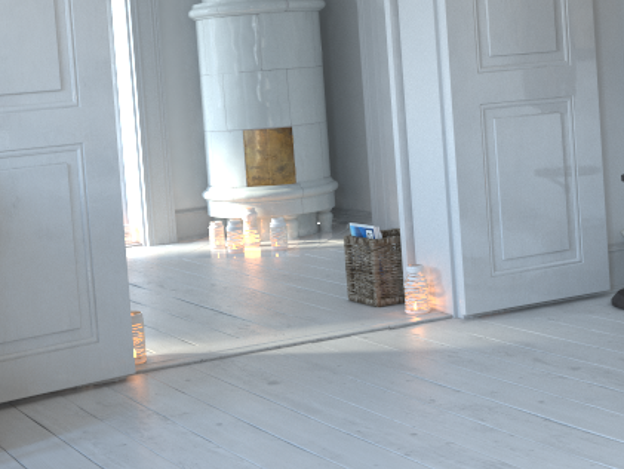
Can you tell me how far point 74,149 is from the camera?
13.2ft

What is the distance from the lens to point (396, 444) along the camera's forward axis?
335 centimetres

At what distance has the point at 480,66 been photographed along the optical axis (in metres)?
4.76

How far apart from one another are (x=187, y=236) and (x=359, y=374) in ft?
12.0

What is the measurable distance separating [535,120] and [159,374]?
1697 millimetres

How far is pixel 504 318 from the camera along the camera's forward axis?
482 cm

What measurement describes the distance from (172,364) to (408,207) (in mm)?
1219

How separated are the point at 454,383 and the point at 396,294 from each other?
132cm

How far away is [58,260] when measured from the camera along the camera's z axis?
158 inches

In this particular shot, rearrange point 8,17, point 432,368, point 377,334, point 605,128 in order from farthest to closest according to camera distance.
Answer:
1. point 605,128
2. point 377,334
3. point 432,368
4. point 8,17

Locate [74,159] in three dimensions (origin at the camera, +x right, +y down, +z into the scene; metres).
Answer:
(-0.73, -0.23, 4.03)

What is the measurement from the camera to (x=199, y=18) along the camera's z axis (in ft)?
23.8

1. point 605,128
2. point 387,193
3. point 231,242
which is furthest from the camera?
point 387,193

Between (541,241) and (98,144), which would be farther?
(541,241)

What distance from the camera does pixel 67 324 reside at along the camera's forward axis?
13.2ft

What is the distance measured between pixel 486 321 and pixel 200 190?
3.20m

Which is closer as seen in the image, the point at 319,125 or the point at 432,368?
the point at 432,368

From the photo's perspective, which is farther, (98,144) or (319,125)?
(319,125)

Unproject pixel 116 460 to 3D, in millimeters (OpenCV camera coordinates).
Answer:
(-494, 569, 3332)

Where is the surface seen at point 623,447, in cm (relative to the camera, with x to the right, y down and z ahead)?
(73, 50, 323)

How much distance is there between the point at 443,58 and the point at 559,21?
521 millimetres

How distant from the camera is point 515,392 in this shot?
149 inches

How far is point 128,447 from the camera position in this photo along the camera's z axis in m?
3.45
